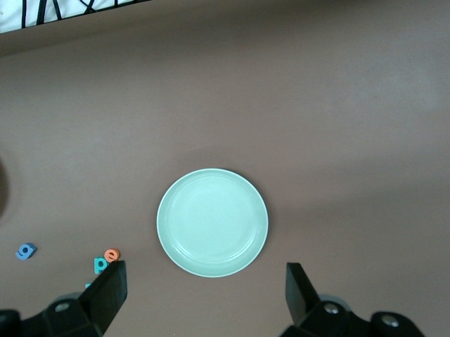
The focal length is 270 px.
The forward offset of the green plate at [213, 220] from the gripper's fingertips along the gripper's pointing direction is 33.4 cm.
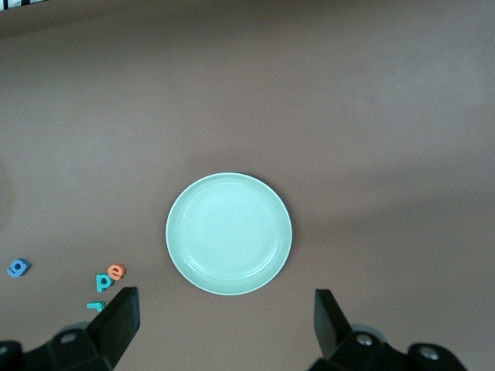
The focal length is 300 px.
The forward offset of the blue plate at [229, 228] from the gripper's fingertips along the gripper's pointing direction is 32.4 cm.
